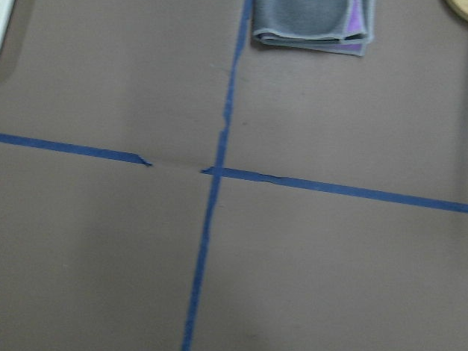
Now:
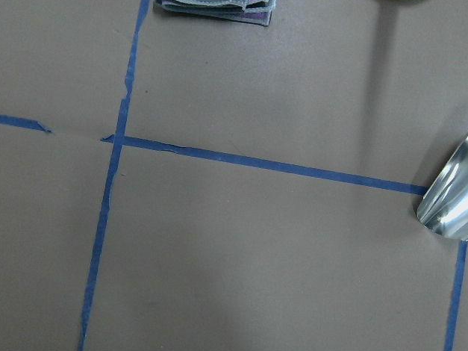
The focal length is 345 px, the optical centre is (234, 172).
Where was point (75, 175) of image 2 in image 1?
[175, 206]
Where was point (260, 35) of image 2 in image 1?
[355, 65]
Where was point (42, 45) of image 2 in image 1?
[142, 80]
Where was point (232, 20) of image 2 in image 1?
[327, 52]
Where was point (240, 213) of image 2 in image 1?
[340, 244]
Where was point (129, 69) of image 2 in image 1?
[227, 101]
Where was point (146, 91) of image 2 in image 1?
[244, 123]
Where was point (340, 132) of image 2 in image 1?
[438, 161]
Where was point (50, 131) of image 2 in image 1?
[151, 165]
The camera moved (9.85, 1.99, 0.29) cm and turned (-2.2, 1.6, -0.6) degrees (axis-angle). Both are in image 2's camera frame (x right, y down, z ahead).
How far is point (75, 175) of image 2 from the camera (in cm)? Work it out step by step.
Match in image 1: (175, 206)
Lens distortion: small
Without the rotation = (175, 206) rotated by (2.2, -1.6, 0.6) degrees = (165, 192)
Shift in x = 165 - 75 = 90 px
Pixels from centre = 165 - 234 = -69 px
Depth = (focal length · move right - pixels from centre · move ahead) / shift = (345 · 9.85 - (-69) · 0.29) / 90 = (3398.25 - (-20.01)) / 90 = 3418.26 / 90 = 38.0 cm
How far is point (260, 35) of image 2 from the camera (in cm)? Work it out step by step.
Match in image 1: (355, 65)
Lens distortion: small
Without the rotation = (355, 65) rotated by (2.2, -1.6, 0.6) degrees = (347, 53)
Shift in x = 347 - 260 = 87 px
Pixels from centre = 347 - 234 = 113 px
Depth = (focal length · move right - pixels from centre · move ahead) / shift = (345 · 9.85 - 113 · 0.29) / 87 = (3398.25 - 32.77) / 87 = 3365.48 / 87 = 38.7 cm
